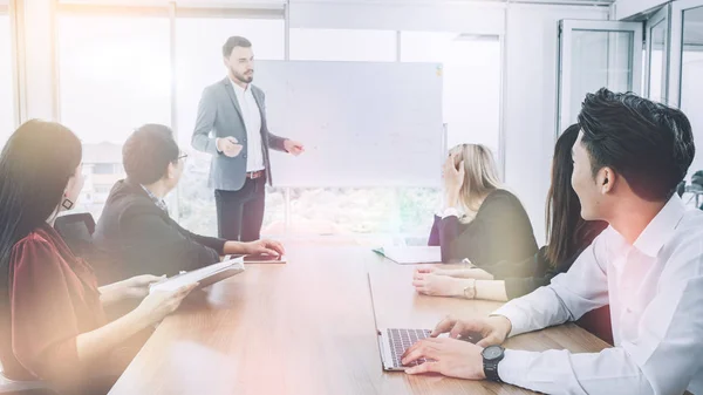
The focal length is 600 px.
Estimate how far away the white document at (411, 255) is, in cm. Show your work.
Opposite edges: (374, 252), (441, 253)
Real size ≈ 29.9 cm
Size in the image = sqrt((441 - 374)^2 + (253 - 252)^2) = 67 px
Distance = focal length * real size / size in the image = 600 * 29.9 / 67 = 267.8 cm
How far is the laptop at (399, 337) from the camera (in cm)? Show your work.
Opposite edges: (369, 272), (385, 370)
Real size ≈ 23.4 cm
Size in the image = sqrt((385 - 369)^2 + (370 - 272)^2) = 99 px
Distance = focal length * real size / size in the image = 600 * 23.4 / 99 = 141.8 cm
